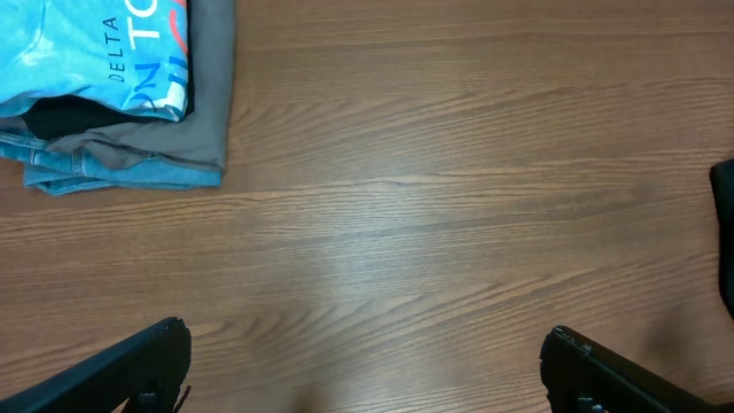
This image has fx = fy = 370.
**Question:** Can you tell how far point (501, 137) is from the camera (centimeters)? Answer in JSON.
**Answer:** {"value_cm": 55.8}

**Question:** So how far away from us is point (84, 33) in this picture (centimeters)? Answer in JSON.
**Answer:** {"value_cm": 39.7}

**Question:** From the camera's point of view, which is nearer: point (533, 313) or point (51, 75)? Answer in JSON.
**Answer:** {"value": "point (51, 75)"}

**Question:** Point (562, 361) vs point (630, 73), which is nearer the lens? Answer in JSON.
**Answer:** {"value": "point (562, 361)"}

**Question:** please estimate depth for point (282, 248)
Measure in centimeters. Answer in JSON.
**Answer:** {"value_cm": 48.8}

